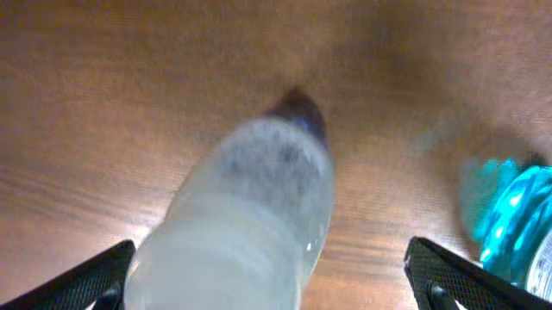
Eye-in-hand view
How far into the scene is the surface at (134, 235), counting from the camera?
The depth is 8 in.

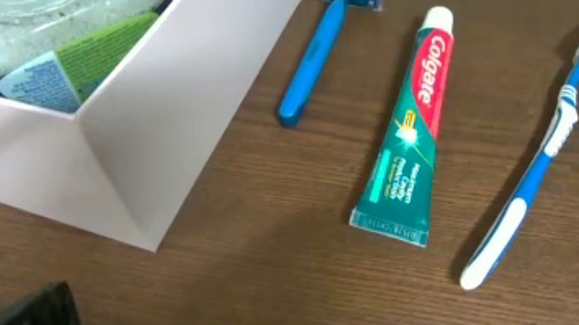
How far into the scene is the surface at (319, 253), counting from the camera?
The depth is 9 in.

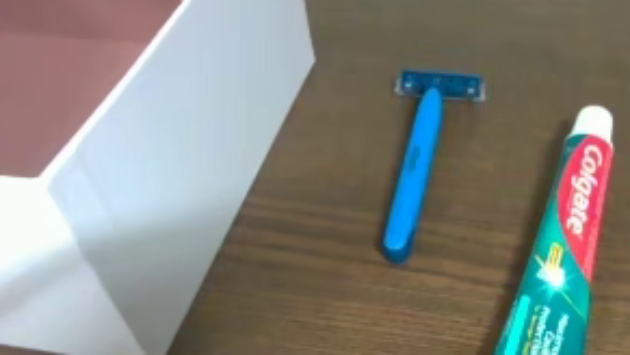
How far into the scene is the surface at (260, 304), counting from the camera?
The depth is 11 in.

